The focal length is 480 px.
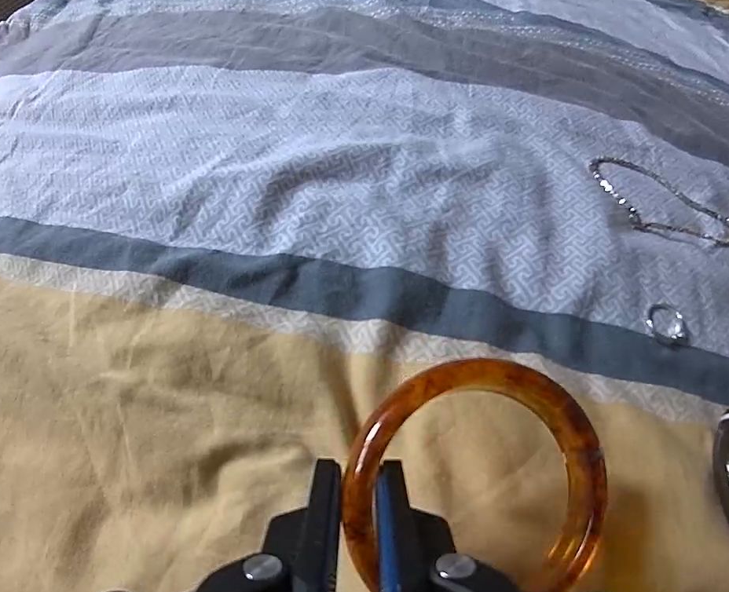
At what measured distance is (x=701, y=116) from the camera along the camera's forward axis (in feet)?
1.083

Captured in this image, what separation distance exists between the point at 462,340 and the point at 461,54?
27.0 centimetres

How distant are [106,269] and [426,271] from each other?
0.471 feet

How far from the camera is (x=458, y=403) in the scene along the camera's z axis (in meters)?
0.164

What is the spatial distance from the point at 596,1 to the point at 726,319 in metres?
0.582

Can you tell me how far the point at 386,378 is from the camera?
171mm

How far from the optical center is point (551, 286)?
197 millimetres

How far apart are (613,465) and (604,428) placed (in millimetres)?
15

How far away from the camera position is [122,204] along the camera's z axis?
22.7 centimetres

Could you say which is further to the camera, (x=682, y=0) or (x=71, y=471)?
(x=682, y=0)

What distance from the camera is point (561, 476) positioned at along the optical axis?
14.7 cm

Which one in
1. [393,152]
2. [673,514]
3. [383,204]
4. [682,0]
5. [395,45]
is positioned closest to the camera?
[673,514]

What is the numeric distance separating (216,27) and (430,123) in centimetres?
26.5

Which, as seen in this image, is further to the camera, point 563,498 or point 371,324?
point 371,324

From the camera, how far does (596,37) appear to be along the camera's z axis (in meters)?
0.425

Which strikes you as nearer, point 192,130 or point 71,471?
point 71,471

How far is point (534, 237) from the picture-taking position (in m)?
0.213

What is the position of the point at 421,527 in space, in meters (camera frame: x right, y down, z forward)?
(0.011, 0.046, 0.087)

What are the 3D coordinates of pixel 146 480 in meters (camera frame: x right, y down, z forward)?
(-0.075, 0.062, 0.144)

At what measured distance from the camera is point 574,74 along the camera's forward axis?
338 millimetres

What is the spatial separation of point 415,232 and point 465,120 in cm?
10.2

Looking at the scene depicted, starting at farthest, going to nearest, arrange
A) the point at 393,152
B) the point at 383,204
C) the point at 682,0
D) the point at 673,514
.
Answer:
the point at 682,0 → the point at 393,152 → the point at 383,204 → the point at 673,514

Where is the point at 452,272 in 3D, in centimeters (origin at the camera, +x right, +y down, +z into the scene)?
(3.7, -1.0, 20.0)
